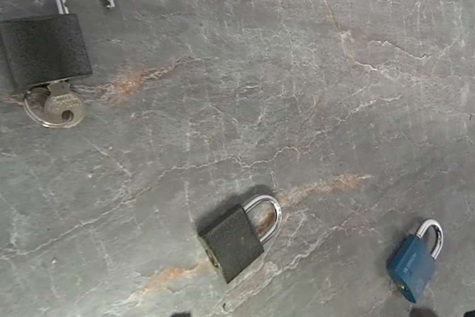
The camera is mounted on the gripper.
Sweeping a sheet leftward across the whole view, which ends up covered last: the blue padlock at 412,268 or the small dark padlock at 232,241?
the small dark padlock
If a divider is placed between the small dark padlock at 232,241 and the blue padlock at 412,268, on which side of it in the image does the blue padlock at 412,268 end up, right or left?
right
